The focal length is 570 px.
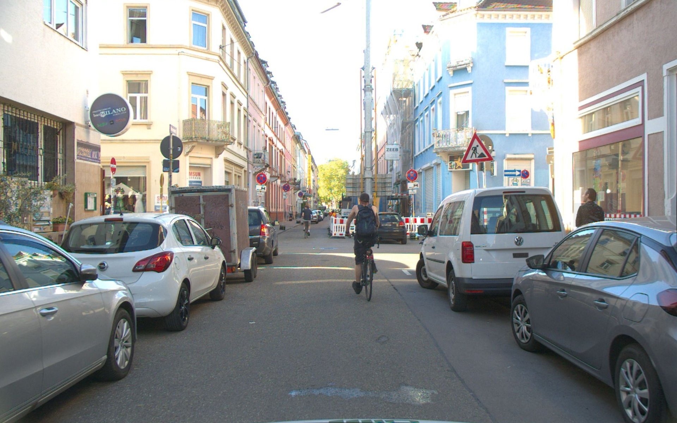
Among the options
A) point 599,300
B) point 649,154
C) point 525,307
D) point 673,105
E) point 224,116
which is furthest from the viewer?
point 224,116

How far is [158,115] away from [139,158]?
2.25m

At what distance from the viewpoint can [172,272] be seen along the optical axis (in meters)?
7.05

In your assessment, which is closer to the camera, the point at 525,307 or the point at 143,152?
the point at 525,307

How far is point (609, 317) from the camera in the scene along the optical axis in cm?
438

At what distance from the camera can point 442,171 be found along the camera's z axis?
30.9 meters

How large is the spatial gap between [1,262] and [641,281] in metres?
4.34

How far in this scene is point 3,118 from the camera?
10.8 m

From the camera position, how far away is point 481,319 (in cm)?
807

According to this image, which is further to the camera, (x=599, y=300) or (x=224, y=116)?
(x=224, y=116)

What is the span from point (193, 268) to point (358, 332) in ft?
7.88

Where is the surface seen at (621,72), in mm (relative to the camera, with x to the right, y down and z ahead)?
(5697, -2657, 11676)

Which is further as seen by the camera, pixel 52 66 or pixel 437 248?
pixel 52 66

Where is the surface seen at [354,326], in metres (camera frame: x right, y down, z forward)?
(0.14, 1.48, 7.44)

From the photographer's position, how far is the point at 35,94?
1141 cm

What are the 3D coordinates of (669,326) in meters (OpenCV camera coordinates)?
(2.08, 0.72, 3.65)

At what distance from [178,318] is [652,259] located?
5354 mm

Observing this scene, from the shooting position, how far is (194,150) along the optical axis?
28.8 metres

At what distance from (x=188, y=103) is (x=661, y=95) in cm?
2295

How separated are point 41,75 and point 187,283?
6.81m

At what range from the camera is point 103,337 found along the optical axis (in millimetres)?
4651

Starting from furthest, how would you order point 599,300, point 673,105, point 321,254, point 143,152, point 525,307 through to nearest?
point 143,152, point 321,254, point 673,105, point 525,307, point 599,300

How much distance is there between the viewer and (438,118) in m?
32.4
